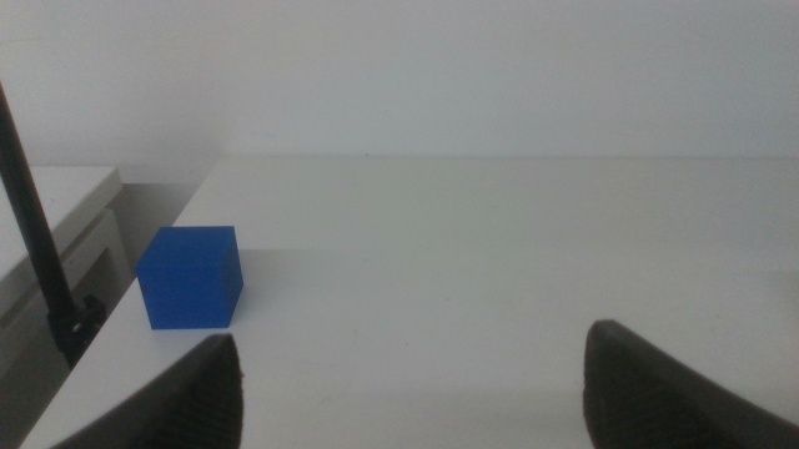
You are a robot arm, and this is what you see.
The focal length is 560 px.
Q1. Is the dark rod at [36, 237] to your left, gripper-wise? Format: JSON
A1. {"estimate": true}

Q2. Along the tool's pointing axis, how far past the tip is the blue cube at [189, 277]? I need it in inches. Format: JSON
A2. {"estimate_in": 9.0}

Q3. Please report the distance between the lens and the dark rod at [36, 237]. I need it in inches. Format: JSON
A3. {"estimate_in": 17.4}

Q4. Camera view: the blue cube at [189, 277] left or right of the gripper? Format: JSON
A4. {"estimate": "left"}

